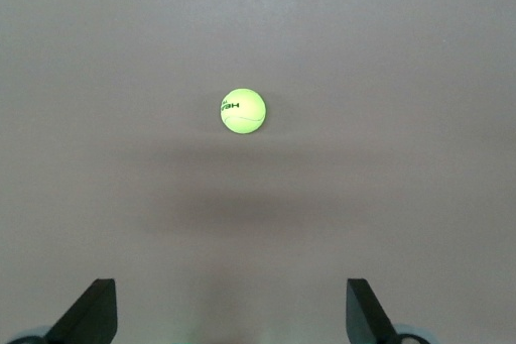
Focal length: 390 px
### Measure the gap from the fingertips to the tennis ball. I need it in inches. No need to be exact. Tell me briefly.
About 16 in.

